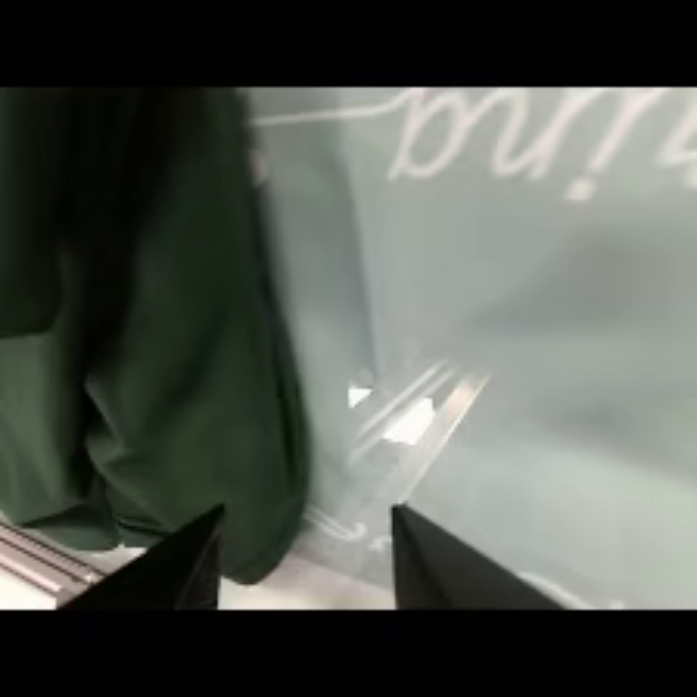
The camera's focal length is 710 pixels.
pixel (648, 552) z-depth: 16 cm
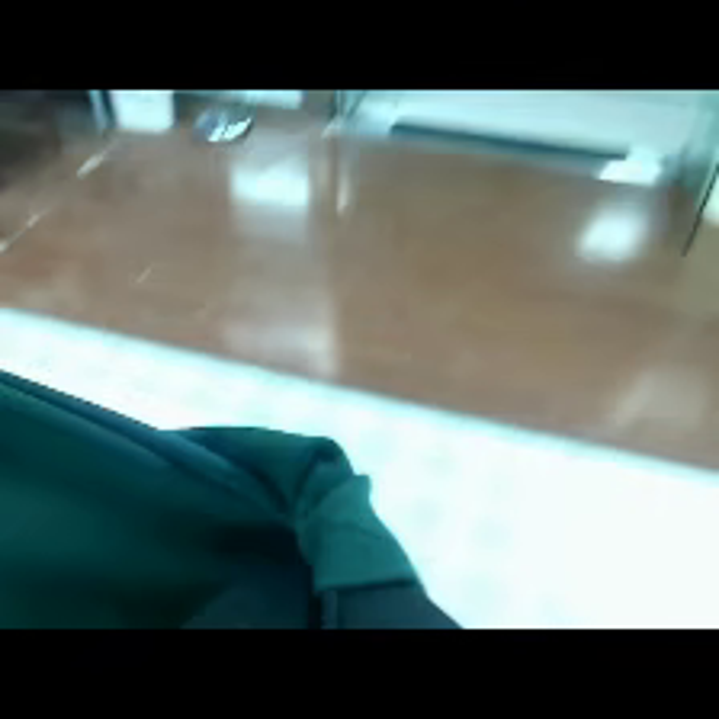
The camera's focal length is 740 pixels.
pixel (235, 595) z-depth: 14 cm
